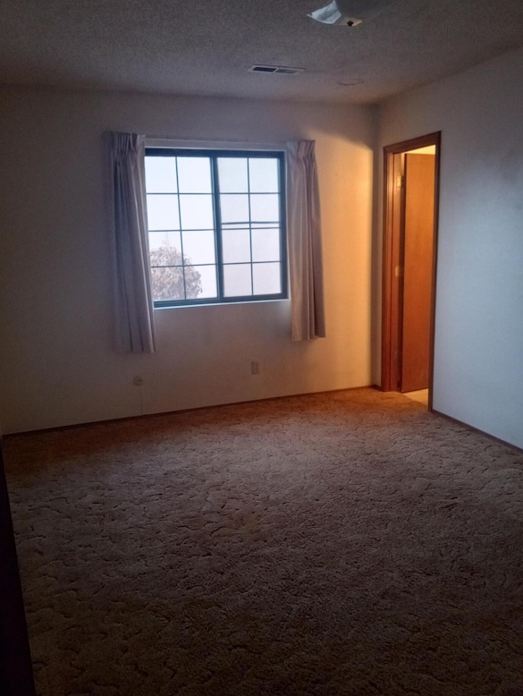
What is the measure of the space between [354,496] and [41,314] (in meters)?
2.74

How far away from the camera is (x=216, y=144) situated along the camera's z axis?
4.50 meters

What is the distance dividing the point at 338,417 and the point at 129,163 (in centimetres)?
261

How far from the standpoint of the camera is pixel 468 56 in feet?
11.5

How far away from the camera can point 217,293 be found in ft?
15.6

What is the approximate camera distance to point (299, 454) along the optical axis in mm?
3769

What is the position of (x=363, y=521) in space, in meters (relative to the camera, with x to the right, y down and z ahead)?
(0.54, 0.92, 2.85)

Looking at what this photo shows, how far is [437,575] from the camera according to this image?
7.77ft

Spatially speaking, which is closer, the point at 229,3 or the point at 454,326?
the point at 229,3

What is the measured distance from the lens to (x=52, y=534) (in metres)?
2.84

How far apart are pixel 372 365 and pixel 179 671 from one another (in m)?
3.83

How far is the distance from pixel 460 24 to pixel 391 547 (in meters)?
2.77

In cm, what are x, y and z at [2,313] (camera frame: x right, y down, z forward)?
(-196, -26, 413)

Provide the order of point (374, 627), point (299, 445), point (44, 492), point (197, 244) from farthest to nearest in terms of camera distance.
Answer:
1. point (197, 244)
2. point (299, 445)
3. point (44, 492)
4. point (374, 627)

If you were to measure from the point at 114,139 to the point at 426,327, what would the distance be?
3212 mm

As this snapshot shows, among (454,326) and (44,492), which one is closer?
(44,492)

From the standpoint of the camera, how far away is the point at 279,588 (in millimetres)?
2322

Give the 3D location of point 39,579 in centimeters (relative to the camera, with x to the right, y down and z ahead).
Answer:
(-100, 105, 245)

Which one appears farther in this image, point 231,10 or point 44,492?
point 44,492

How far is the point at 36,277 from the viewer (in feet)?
13.7

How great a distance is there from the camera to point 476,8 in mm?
2732

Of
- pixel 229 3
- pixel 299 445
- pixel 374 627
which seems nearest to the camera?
pixel 374 627

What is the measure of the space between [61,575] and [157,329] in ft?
7.83
